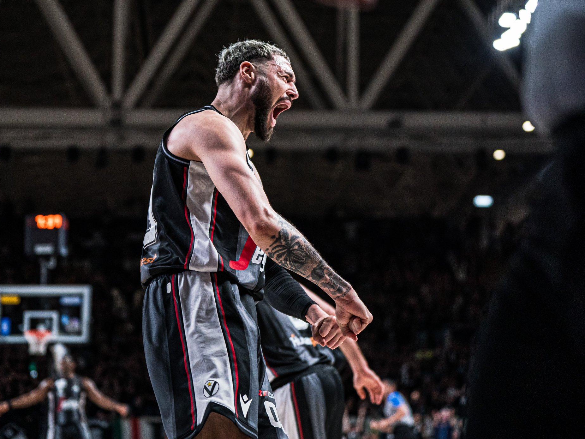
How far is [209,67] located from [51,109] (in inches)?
282

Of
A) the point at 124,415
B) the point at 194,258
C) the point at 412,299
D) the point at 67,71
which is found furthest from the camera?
the point at 412,299

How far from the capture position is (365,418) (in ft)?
48.9

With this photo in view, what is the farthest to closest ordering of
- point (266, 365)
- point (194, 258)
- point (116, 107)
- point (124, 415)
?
point (116, 107) → point (124, 415) → point (266, 365) → point (194, 258)

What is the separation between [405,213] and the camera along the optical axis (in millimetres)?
29025

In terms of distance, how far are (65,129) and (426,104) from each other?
38.8ft

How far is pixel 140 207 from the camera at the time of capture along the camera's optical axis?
27.2m

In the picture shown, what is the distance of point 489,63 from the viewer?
1734 centimetres

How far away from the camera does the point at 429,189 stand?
2681cm

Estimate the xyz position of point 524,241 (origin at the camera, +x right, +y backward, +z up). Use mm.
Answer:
(448, -1416, -43)

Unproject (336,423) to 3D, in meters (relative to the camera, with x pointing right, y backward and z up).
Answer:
(0.25, -4.14, -1.16)

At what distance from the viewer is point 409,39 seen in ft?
40.6

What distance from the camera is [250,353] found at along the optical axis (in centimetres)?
261

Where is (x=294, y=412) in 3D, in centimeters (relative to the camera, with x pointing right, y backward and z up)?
(1, -396, -104)

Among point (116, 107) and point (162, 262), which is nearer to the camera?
point (162, 262)

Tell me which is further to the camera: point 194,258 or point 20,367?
point 20,367

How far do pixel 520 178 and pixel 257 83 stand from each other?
21.6m

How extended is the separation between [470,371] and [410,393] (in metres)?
16.1

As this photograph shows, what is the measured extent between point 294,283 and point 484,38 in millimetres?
10490

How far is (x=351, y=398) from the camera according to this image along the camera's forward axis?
1618 centimetres

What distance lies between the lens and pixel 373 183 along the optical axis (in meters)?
26.7

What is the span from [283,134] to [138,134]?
101 inches
